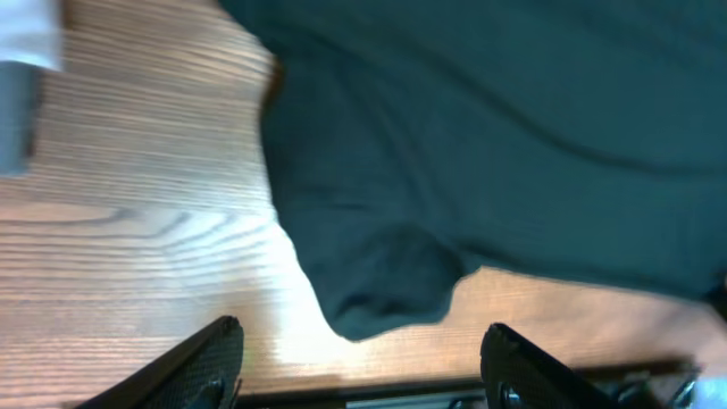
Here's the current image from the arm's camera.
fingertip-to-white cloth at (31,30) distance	19.5 cm
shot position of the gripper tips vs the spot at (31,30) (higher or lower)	lower
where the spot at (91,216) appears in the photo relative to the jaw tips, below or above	above
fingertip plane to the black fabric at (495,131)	21.0 cm
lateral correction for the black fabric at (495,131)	right by 10.1 cm
